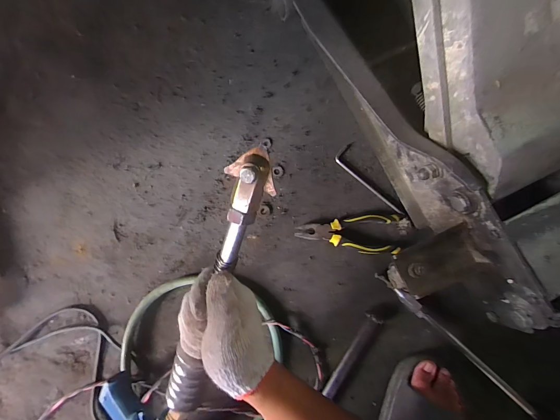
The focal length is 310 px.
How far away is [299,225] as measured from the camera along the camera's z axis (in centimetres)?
58.3

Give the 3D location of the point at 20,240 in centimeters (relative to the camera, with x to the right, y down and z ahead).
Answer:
(-48.6, 5.7, 57.7)

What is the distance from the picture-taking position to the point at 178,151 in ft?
1.98

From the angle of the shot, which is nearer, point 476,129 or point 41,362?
point 476,129

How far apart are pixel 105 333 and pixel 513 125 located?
0.71 meters

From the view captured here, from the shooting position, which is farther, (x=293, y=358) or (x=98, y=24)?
(x=98, y=24)

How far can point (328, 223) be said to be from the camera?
583mm

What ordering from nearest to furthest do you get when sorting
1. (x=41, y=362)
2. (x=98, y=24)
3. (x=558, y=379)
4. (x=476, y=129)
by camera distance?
(x=476, y=129)
(x=558, y=379)
(x=41, y=362)
(x=98, y=24)

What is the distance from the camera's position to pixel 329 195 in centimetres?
60.5

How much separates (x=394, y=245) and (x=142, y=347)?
0.51m

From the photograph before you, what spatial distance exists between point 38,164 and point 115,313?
32.6 cm

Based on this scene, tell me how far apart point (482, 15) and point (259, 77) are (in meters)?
0.40

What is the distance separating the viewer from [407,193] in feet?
1.93

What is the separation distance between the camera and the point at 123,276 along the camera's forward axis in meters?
0.58

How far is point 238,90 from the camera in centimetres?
62.7

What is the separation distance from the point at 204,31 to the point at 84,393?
2.381ft

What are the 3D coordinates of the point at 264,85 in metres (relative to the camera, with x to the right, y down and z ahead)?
(-0.032, -0.255, 0.630)

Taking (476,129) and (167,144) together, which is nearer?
(476,129)

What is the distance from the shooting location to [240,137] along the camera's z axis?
612 millimetres

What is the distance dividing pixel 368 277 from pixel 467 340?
23.0 centimetres

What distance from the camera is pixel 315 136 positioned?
0.62 metres

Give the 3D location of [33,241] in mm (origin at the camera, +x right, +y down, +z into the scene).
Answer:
(-463, 59, 576)

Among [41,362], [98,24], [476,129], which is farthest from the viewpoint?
[98,24]
